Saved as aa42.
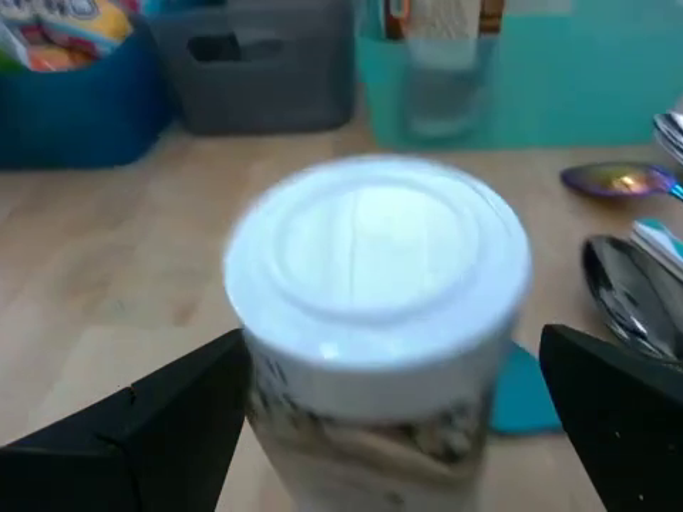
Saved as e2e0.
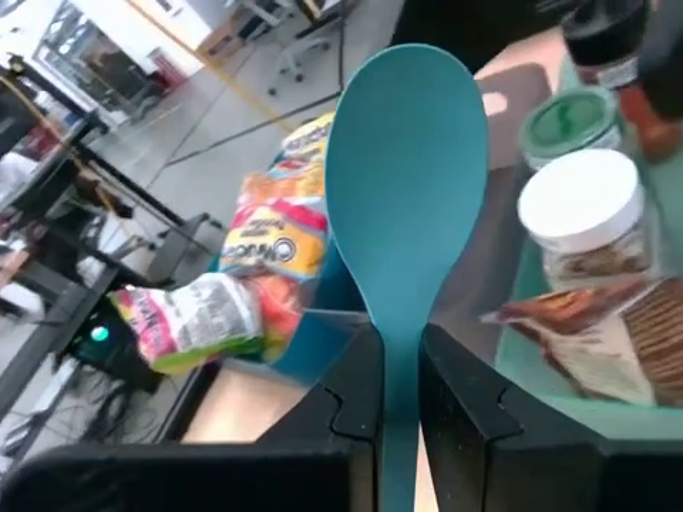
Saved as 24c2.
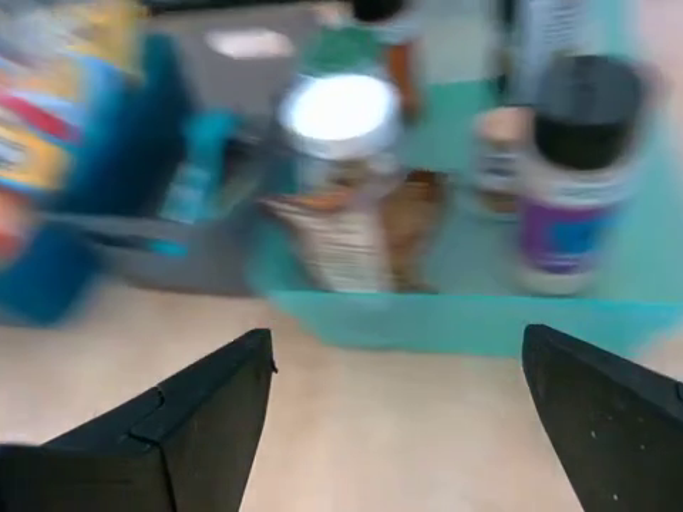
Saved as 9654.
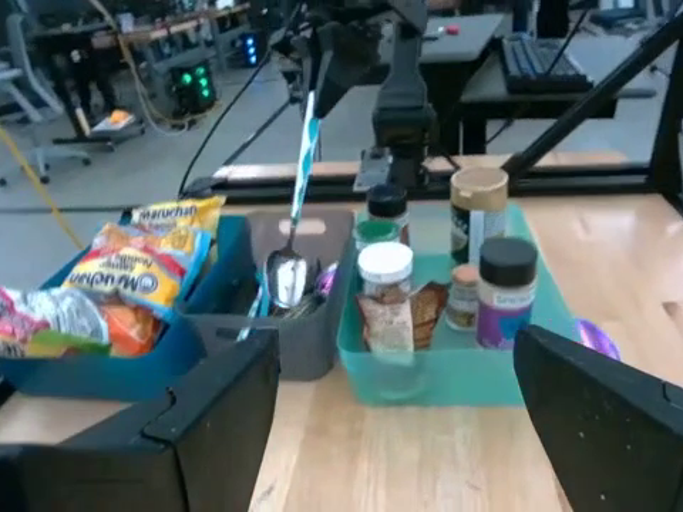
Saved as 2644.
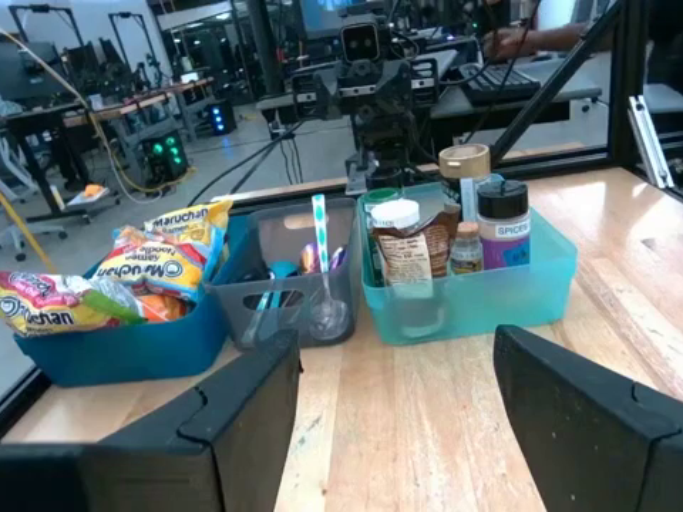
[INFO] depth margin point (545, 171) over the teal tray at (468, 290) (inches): 13.8
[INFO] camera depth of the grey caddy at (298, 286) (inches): 16.2
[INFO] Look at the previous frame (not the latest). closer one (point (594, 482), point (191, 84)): point (594, 482)
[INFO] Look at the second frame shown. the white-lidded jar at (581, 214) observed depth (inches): 6.7
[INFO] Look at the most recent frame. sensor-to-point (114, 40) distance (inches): 170.2
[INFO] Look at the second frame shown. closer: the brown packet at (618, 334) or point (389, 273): point (389, 273)
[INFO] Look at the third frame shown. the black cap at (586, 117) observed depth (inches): 6.2
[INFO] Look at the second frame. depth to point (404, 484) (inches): 3.7
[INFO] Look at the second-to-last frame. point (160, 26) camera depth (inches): 170.7
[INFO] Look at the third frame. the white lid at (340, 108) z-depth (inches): 7.8
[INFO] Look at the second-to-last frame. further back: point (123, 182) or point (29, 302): point (123, 182)
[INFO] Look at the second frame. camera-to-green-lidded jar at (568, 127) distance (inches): 8.0
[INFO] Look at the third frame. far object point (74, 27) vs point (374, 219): point (74, 27)
